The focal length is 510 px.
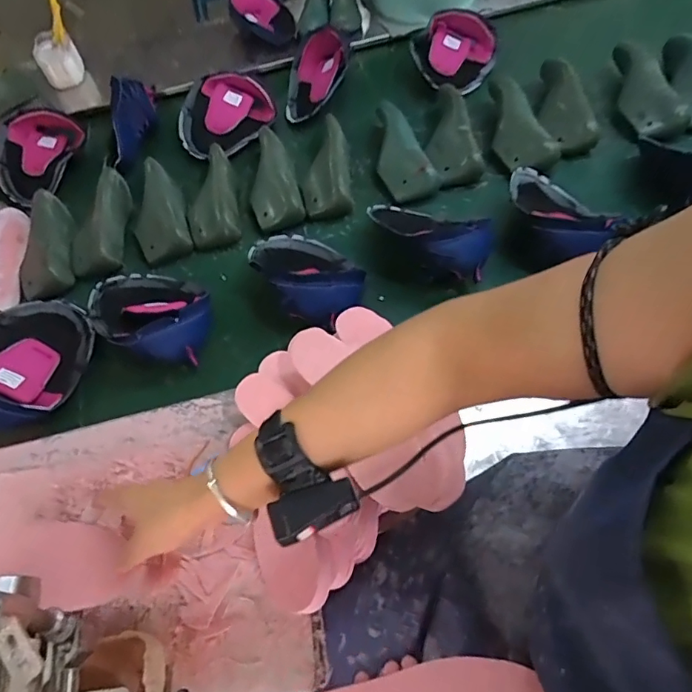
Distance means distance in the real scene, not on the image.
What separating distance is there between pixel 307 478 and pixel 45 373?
1.870 ft

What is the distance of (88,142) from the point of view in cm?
106.7

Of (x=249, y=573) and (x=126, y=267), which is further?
(x=126, y=267)

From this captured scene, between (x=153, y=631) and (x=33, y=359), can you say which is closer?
(x=153, y=631)

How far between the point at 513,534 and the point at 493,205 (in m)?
0.641

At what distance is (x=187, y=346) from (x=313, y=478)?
404 millimetres

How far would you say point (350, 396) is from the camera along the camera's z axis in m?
0.402

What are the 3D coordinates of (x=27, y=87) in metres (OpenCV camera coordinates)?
(-0.727, -0.588, 1.145)

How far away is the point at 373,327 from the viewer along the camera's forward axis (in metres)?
0.687

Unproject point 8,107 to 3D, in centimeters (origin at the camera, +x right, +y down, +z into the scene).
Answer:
(-76.9, -54.3, 114.3)

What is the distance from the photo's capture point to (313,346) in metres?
0.604

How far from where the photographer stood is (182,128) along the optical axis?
3.466 ft

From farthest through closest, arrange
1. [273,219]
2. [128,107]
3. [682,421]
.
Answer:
[128,107] → [273,219] → [682,421]

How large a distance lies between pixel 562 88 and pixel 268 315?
28.31 inches

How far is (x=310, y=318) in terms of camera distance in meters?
0.722

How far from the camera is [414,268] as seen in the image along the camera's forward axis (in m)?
0.809

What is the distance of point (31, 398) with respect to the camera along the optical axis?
0.721m

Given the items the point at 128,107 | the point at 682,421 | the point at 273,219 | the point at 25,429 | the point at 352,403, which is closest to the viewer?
the point at 682,421

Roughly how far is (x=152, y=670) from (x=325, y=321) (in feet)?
1.511

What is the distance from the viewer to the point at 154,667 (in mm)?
486

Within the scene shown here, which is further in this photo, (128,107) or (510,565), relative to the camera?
(128,107)

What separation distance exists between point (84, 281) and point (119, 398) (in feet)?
0.843

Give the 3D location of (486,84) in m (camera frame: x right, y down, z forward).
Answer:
(0.287, -0.538, 1.070)
